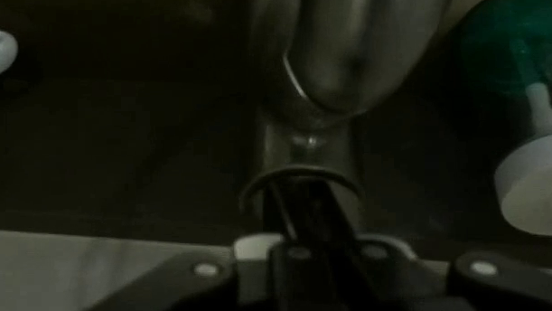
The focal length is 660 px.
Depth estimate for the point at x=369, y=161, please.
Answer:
About 40.1 cm.
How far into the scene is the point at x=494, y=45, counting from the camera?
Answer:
About 36.4 cm.
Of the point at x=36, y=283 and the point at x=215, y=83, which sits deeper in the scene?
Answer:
The point at x=215, y=83.
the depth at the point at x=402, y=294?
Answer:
About 11.4 cm.
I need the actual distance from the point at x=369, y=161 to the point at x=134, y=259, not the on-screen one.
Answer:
About 14.9 cm.
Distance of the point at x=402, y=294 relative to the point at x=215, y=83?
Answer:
About 31.4 cm.
